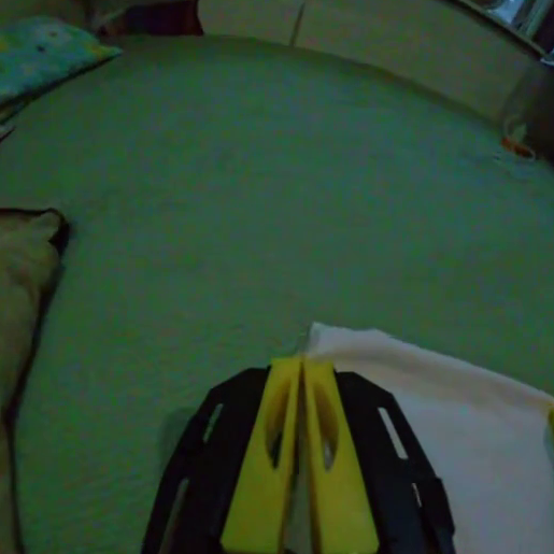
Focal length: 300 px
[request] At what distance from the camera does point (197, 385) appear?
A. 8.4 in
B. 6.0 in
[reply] A.
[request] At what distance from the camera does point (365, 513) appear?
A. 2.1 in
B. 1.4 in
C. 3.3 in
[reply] A.
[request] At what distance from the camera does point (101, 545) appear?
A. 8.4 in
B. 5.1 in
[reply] B.
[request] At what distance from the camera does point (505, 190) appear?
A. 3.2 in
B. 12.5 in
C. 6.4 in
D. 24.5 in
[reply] D.
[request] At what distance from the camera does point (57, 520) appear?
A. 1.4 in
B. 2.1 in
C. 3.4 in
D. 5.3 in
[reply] D.
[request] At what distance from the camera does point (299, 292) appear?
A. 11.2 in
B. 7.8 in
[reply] A.
